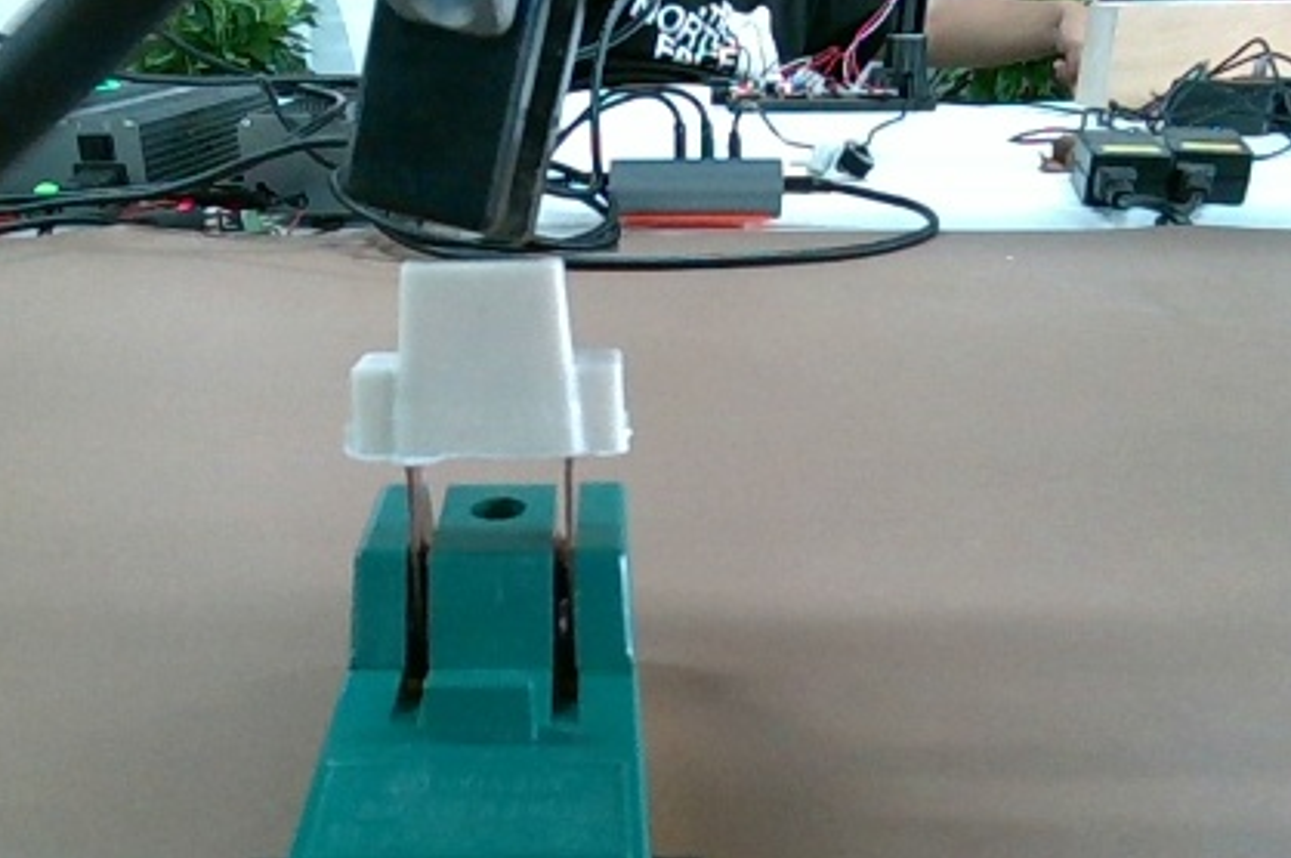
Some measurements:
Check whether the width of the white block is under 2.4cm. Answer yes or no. No.
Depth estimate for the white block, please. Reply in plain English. Looks like 16cm.
